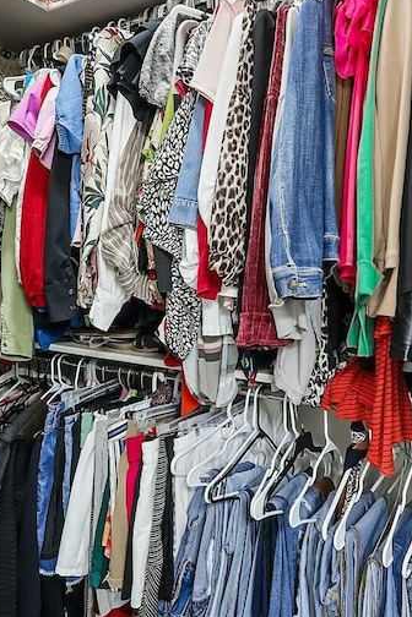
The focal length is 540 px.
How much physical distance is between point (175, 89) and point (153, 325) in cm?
67

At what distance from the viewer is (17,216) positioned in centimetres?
165

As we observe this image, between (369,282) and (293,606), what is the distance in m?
0.76

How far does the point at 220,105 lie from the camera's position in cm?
116

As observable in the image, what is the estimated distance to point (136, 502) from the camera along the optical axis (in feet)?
4.75

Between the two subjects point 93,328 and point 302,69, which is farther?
point 93,328

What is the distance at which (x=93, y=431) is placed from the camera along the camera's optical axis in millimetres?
1577

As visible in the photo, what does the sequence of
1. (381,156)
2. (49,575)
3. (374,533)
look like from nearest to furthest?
(381,156)
(374,533)
(49,575)

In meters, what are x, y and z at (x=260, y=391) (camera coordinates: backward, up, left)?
(-1.47, -0.22, -0.15)

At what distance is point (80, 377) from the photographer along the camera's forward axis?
1.97 meters

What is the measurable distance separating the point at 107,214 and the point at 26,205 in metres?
0.35

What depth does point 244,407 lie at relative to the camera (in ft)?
4.88

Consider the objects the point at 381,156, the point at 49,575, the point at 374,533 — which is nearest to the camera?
the point at 381,156

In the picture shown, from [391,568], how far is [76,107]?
140 cm

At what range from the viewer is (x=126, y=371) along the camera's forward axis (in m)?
1.86

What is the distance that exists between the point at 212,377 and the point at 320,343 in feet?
1.10

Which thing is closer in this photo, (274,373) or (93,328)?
(274,373)

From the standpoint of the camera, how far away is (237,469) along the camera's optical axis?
136cm

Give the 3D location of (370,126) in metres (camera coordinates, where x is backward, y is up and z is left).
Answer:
(-0.97, 0.34, -0.31)

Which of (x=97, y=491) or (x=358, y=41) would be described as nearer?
(x=358, y=41)

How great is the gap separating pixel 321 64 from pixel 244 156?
0.24 m

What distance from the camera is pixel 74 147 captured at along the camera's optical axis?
156 centimetres

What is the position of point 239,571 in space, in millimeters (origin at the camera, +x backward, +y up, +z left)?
(-1267, -602, -81)
